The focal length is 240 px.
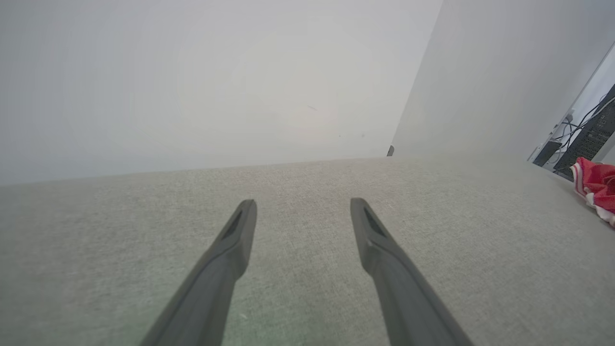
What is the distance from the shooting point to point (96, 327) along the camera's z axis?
0.121 meters

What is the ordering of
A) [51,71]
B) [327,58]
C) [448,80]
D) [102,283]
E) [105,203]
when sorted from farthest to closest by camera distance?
[448,80], [327,58], [51,71], [105,203], [102,283]

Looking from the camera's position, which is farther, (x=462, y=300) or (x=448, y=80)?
(x=448, y=80)

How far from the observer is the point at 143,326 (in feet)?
0.409

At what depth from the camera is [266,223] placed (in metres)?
0.200

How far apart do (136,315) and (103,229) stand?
86mm

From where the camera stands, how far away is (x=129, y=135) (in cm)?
37.1

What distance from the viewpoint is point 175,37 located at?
326mm

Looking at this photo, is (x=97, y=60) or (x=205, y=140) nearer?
(x=97, y=60)

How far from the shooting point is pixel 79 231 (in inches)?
6.85

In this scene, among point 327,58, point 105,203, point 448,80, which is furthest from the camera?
point 448,80

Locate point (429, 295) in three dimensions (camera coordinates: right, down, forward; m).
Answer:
(0.033, 0.035, 0.062)

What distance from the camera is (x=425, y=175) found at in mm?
308

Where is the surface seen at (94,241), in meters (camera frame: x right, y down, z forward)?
(-0.155, 0.056, 0.168)

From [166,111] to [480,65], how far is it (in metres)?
0.748

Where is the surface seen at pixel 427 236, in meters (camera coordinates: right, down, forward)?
(0.108, 0.063, 0.208)

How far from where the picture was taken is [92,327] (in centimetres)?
12.1

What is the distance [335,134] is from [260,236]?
376 mm

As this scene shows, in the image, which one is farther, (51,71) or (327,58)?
(327,58)

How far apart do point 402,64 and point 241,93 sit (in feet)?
1.106

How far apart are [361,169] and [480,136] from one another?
0.681 metres

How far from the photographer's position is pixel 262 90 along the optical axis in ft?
1.356

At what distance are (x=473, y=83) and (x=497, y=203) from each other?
50.7cm
